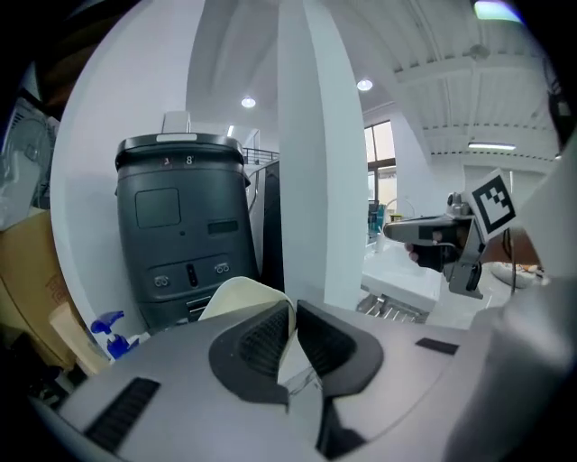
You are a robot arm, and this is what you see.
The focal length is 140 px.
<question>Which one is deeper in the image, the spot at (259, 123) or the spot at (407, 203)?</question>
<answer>Looks like the spot at (259, 123).</answer>
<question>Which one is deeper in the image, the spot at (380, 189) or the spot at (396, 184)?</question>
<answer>Looks like the spot at (380, 189).</answer>
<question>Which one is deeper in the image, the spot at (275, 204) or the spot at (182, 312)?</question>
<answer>Looks like the spot at (275, 204).</answer>
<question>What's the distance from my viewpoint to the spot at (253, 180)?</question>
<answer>Estimated at 0.9 m.</answer>
